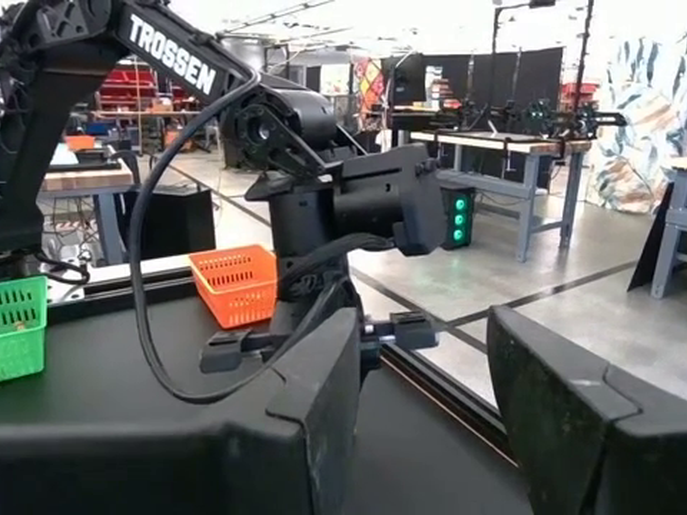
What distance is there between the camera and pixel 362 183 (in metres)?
0.32

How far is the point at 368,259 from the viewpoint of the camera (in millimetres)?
3195

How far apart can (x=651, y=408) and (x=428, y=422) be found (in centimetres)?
37.3

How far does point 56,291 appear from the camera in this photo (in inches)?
25.52

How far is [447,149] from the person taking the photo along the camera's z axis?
12.188 ft

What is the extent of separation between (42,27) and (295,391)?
526mm

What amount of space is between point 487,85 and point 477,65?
0.17m

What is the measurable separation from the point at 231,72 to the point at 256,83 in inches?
1.06

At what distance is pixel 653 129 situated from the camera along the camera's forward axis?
370.7 cm

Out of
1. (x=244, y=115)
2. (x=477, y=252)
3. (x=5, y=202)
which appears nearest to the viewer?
(x=244, y=115)

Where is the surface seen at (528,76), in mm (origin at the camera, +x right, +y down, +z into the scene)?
(1389, -1353, 3329)

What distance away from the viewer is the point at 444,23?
4306 millimetres

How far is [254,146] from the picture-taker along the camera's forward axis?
347 millimetres

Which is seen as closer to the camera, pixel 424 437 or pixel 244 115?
pixel 244 115

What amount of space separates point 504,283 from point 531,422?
9.367 feet

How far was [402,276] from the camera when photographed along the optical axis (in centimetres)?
290.9

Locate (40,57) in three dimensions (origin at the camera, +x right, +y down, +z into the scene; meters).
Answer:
(-0.294, -0.195, 0.467)

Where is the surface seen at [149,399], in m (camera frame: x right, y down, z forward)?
(-0.182, 0.135, 0.452)

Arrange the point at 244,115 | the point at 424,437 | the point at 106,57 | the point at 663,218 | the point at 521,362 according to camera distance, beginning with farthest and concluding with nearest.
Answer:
1. the point at 663,218
2. the point at 106,57
3. the point at 424,437
4. the point at 244,115
5. the point at 521,362

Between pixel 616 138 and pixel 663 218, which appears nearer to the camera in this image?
pixel 663 218

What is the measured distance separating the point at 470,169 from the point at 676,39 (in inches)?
78.20

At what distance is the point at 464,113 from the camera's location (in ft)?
11.38

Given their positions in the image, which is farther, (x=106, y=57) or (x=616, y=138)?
(x=616, y=138)
